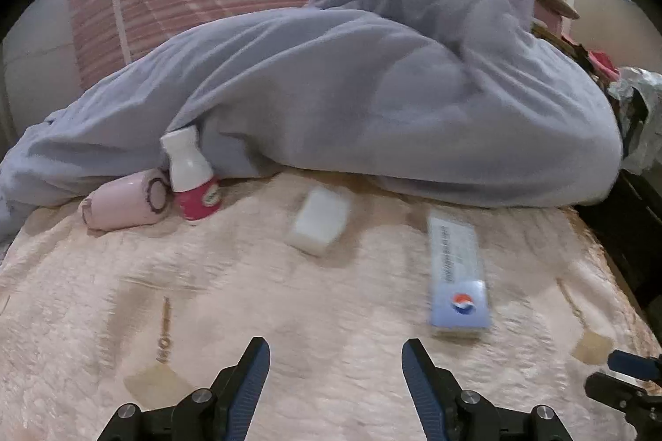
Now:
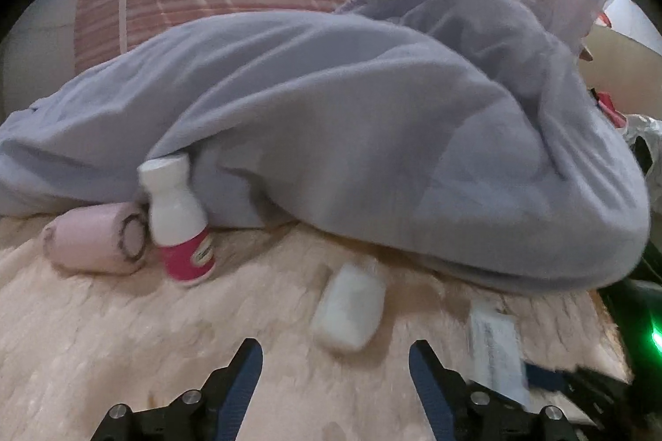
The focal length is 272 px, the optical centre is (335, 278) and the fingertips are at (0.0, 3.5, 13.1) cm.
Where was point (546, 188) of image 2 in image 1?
[466, 103]
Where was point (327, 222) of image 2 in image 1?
[299, 160]
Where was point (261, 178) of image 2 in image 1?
[251, 137]
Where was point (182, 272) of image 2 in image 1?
[195, 212]
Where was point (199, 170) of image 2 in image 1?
[204, 137]
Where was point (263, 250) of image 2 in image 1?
[257, 189]
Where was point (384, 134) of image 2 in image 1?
[329, 87]
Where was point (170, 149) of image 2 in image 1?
[182, 123]
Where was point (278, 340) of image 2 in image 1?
[266, 248]
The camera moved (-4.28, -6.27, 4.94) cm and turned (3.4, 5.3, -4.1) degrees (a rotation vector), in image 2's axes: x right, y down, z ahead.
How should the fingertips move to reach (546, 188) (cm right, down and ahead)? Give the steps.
Same point in image 1: (466, 103)
Lens distortion: too large to triangulate
Depth ≈ 13.3 cm
Right of the camera ≈ 14.1 cm
Down from the camera ≈ -6.0 cm
Offset = (right, down, depth) - fingertips = (14.1, -6.0, 13.3) - (0.0, 3.5, 13.1) = (14.1, -9.5, 0.2) cm
Between the fingers? no
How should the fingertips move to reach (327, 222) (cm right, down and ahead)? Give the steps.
Same point in image 1: (299, 160)
Lens distortion: too large to triangulate
Depth ≈ 20.2 cm
Right of the camera = (x - centre x) × depth / focal length = (327 - 335) × 20.2 / 272 = -0.6 cm
Down from the camera = (y - centre y) × depth / focal length = (222 - 278) × 20.2 / 272 = -4.2 cm
Offset = (right, down, depth) - fingertips = (-0.6, -4.2, 20.2) - (0.0, 3.5, 13.1) = (-0.6, -7.7, 7.1) cm
Between the fingers? no
